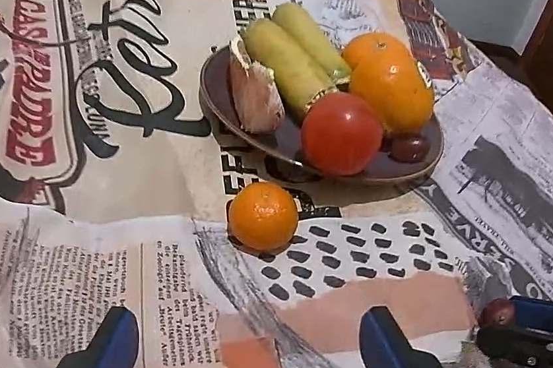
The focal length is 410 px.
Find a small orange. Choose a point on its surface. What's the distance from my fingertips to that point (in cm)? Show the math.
Where the fingertips would meet: at (250, 314), depth ≈ 13.1 cm
Small orange: at (264, 216), depth ≈ 20.9 cm
Ahead = object depth - fingertip depth = 20.9 - 13.1 = 7.8 cm
Right of the fingertips ≈ 0.7 cm
Down from the fingertips ≈ -3.1 cm
Total distance = sqrt(ahead^2 + right^2 + down^2) = sqrt(7.8^2 + 0.7^2 + (-3.1)^2) = 8.4 cm
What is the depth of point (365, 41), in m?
0.320
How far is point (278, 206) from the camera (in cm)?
21.2
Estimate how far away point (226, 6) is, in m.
0.424
